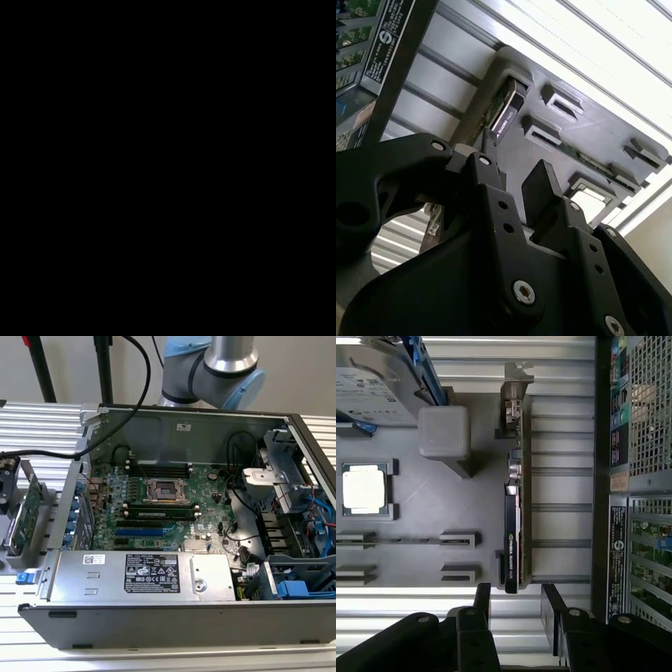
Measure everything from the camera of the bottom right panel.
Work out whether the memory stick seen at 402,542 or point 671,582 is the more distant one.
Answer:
I'd go with the memory stick seen at 402,542.
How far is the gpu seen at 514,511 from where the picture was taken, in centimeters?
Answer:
It's about 22.1 centimeters away.
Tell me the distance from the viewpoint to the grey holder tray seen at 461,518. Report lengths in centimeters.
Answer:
Somewhere near 29.4 centimeters.
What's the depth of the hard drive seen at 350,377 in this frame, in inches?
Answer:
The depth is 7.2 inches.
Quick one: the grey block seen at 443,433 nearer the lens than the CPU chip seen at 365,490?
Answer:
yes
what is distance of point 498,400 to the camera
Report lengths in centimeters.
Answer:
Roughly 29.6 centimeters.
